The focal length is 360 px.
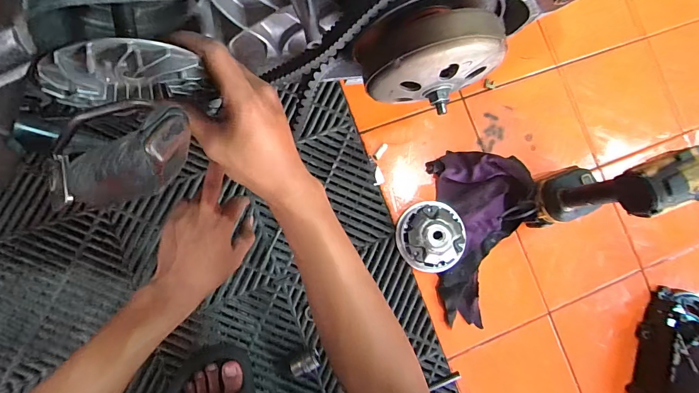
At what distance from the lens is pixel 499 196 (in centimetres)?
60.6

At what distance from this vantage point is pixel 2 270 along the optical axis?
0.516 metres

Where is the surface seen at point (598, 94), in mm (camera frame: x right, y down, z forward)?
(534, -219, 774)

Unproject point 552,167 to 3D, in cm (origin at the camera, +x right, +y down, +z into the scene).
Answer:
(37.2, -5.3, 65.9)

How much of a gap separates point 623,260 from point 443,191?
35.1 cm

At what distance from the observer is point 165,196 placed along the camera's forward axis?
549mm

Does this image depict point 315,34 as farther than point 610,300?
No

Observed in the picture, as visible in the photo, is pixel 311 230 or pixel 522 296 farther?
pixel 522 296

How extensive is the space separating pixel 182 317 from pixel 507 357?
537mm

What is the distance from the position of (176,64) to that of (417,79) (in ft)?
0.636

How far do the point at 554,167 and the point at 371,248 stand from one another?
0.373 metres

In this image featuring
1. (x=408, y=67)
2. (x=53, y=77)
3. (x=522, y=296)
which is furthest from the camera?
(x=522, y=296)

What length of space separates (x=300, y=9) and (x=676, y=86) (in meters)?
0.846

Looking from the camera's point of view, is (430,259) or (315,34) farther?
(430,259)

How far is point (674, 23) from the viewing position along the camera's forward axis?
789mm

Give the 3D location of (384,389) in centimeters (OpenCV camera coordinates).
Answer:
(3.2, 17.5, 32.7)

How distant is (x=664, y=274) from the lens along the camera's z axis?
2.425 ft

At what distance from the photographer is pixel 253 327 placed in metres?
0.555

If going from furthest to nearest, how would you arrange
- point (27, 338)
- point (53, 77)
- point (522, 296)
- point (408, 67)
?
1. point (522, 296)
2. point (27, 338)
3. point (408, 67)
4. point (53, 77)

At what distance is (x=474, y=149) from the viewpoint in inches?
24.76

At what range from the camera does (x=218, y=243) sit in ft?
1.325

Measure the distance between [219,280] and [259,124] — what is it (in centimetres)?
21.5

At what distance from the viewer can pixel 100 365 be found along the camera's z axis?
0.330 m
